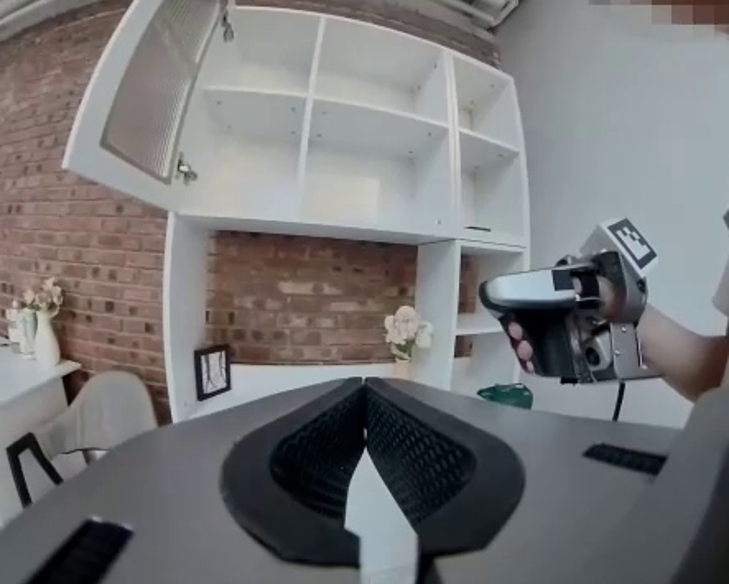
Question: How far is the brick wall near (310,298) located from the point near (351,124)? Measure in inches.
Answer: 22.7 inches.

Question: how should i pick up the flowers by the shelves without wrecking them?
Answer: hold the vase, not the petals

Question: Estimate depth: the spot at pixel (231,139). Measure in inches.
Answer: 25.1 inches.

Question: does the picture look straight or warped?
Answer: warped, like a wide fisheye lens

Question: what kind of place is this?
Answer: it's an indoor room with a brick wall and a big white shelving unit.

Question: The spot at pixel (557,303) is how far from the camera? Measure in inches.
Answer: 6.8 inches.

Question: How do the point near (351,124) and the brick wall near (310,298) compare, which is closer to the camera?
Answer: The point near (351,124).

